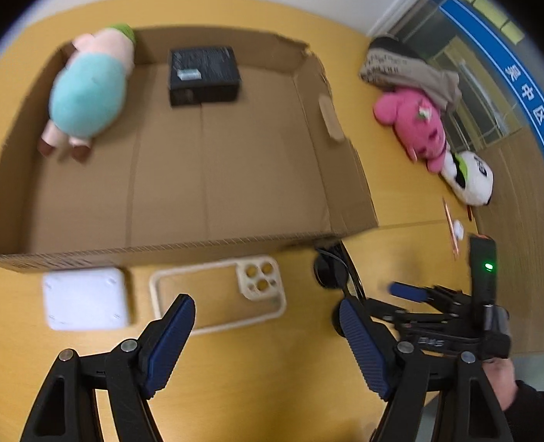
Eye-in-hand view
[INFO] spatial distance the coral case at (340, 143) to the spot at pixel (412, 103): Not in frame
[INFO] camera range to the pink plush: 393 mm
[INFO] camera-to-spot at pixel (310, 276) distance: 285 mm
[INFO] measured depth of the phone case: 240 mm
[INFO] the pig plush z distance from camera: 156 mm
